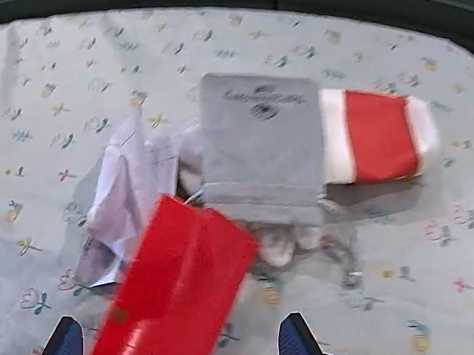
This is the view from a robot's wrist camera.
### Compare the long red packet with the grey pouch: which one is closer to the camera?
The long red packet, I think.

### 3.9 centimetres wide hole, the grey pouch pass or not
No

